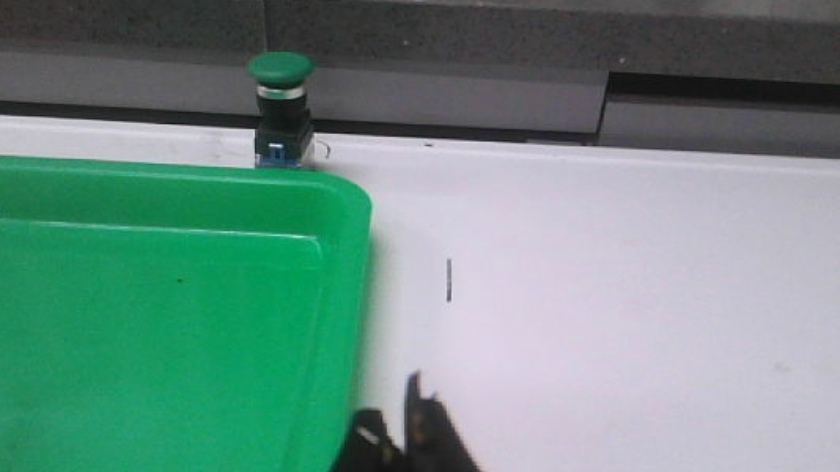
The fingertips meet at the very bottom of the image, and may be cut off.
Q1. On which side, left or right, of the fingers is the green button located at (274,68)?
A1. Left.

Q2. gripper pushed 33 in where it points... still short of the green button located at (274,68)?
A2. No.

